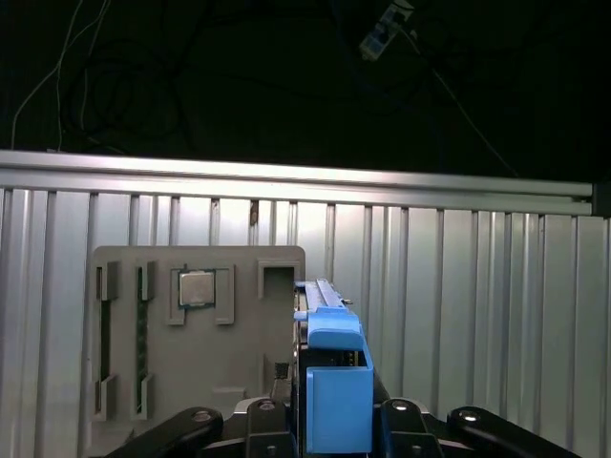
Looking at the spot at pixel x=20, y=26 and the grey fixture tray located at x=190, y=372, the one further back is the spot at pixel x=20, y=26.
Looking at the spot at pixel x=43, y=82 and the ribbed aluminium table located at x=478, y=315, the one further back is the spot at pixel x=43, y=82.
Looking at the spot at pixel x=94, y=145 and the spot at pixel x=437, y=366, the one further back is the spot at pixel x=94, y=145.
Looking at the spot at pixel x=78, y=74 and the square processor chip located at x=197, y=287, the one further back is the spot at pixel x=78, y=74.
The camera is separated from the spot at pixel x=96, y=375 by 0.352 metres.
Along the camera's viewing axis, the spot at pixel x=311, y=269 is 0.395 metres out.
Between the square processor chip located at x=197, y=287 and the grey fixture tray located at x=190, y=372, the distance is 0.085 metres.
